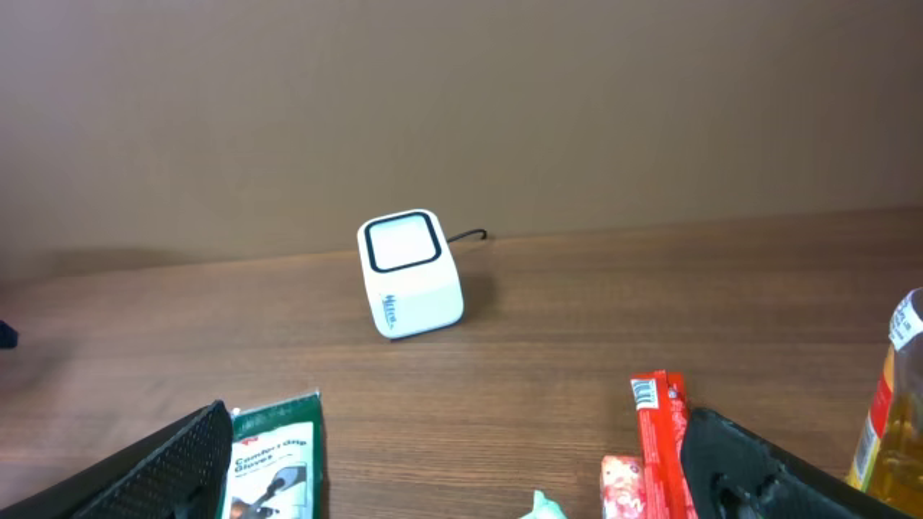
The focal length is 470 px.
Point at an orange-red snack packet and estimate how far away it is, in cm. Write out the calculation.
Location: (620, 480)
Edges: (602, 487), (643, 487)
Span in the image = 643 - 602 = 41 px
Actual span ≈ 2.2 cm
Distance from the camera = focal length * actual span / span in the image = 470 * 2.2 / 41 = 25.2 cm
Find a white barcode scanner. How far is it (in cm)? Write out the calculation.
Location: (408, 265)
Edges: (366, 283), (454, 261)
Span in the image = sqrt((454 - 366)^2 + (283 - 261)^2) = 91 px
Actual span ≈ 8.8 cm
Distance from the camera = focal length * actual span / span in the image = 470 * 8.8 / 91 = 45.5 cm
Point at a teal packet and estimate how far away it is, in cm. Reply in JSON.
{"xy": [274, 480], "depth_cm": 31.7}
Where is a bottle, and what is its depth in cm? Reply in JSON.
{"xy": [896, 475], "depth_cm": 18.9}
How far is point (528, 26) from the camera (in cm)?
51.8
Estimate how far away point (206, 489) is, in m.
0.09
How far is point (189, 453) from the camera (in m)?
0.08
